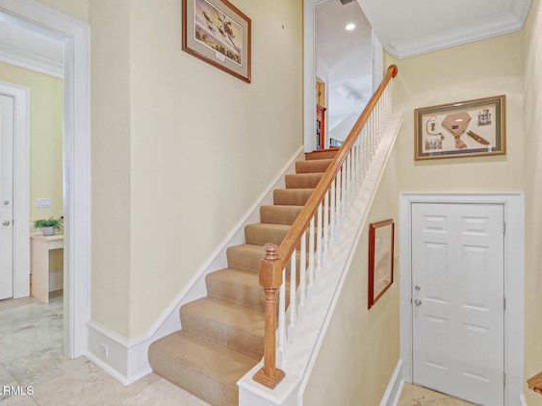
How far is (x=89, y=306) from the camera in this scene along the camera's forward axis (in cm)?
226

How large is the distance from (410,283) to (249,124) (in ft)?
8.08

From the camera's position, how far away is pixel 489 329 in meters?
2.91

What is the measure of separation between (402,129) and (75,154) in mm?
3139

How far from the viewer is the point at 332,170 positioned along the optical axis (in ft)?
6.10

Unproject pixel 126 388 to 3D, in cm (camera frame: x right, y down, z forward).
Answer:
(-94, 121, 190)

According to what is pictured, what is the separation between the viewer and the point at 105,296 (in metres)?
2.16

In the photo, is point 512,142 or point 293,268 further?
point 512,142

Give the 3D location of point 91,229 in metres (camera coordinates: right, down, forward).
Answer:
(-1.39, 0.21, 2.26)

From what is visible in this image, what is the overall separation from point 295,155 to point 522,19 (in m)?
2.46

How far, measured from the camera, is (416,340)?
10.7 feet

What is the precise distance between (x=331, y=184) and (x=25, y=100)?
13.2 ft

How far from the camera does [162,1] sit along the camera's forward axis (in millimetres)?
2199

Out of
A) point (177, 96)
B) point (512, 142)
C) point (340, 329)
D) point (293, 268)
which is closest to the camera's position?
point (293, 268)

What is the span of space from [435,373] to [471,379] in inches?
12.3

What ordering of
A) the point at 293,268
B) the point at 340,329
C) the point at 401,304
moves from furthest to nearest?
the point at 401,304 → the point at 340,329 → the point at 293,268

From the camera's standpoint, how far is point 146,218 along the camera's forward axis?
2.08 meters

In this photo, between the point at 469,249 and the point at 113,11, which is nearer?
the point at 113,11

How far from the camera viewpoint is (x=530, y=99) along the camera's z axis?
2.39m

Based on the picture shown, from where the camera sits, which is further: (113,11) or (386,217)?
(386,217)

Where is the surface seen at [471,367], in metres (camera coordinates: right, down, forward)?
(2.01, 1.66, 3.00)

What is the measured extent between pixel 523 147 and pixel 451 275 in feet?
4.47

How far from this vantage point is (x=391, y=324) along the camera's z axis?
3.03 metres
